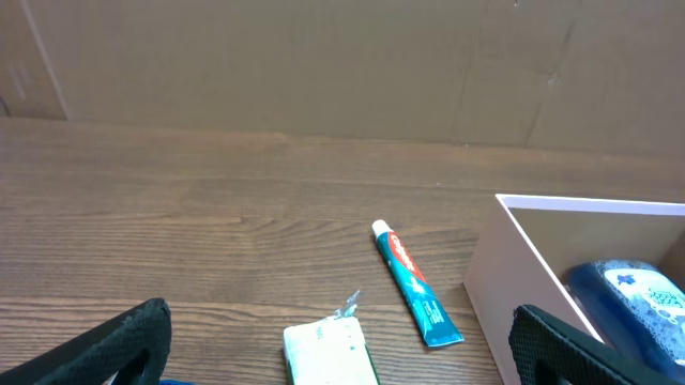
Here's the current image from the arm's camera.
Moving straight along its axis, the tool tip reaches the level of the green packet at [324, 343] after 99mm.
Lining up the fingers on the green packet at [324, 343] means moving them 12mm to the left and 127mm down.
